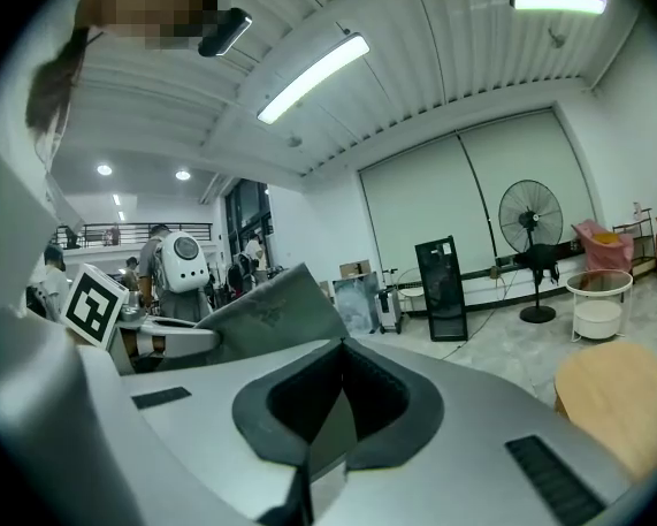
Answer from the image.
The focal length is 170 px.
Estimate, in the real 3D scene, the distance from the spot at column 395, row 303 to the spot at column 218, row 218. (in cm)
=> ~743 cm
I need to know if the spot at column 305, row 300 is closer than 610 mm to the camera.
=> Yes
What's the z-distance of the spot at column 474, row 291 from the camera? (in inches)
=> It's about 73 in away.
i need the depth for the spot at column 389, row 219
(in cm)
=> Roughly 272 cm from the viewpoint.
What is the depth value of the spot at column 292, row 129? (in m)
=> That's 2.02 m.
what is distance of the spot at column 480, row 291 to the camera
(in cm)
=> I'd estimate 181 cm.
